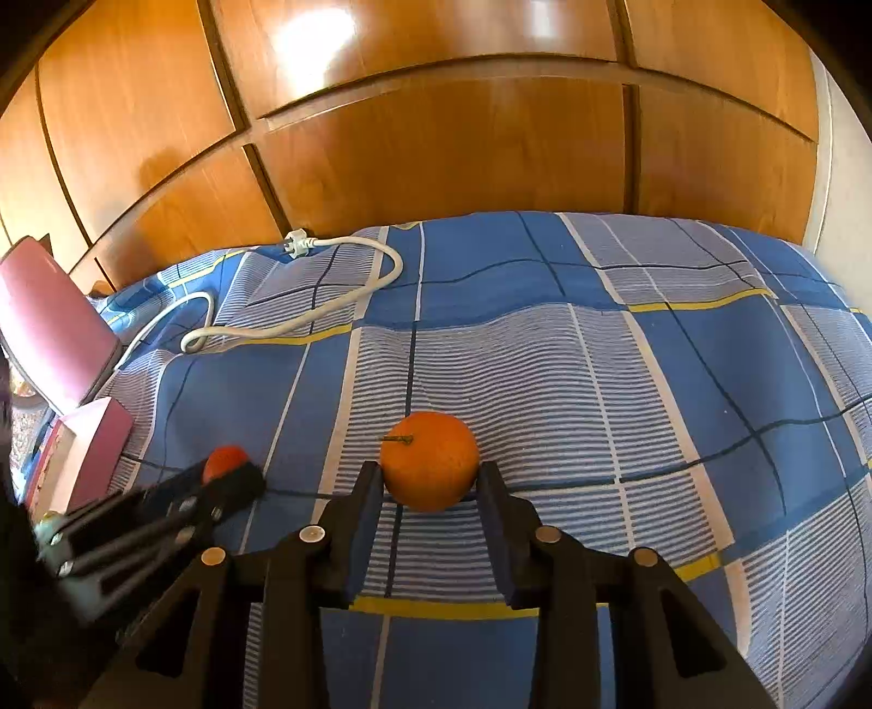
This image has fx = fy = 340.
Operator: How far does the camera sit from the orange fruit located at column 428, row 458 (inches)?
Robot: approximately 4.5 in
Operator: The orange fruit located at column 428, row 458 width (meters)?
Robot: approximately 0.036 m
